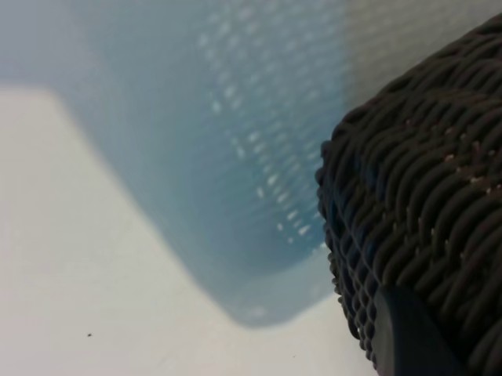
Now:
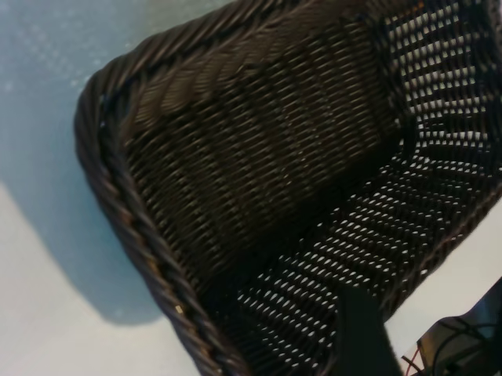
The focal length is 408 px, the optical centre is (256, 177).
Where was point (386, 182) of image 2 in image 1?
out of view
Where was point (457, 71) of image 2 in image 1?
out of view
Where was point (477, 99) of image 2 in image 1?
out of view
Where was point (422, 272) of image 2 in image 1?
out of view
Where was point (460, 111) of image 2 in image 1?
out of view
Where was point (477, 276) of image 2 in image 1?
out of view
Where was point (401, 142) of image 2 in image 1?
out of view
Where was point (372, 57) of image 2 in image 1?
out of view
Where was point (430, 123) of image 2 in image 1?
out of view
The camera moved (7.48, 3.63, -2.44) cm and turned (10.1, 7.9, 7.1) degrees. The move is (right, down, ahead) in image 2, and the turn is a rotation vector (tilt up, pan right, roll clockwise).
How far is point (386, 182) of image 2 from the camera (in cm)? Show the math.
In image 1: out of view, so can't triangulate
Estimated depth ≈ 31.1 cm
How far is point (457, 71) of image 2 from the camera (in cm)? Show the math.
In image 1: out of view, so can't triangulate
Estimated depth ≈ 28.7 cm
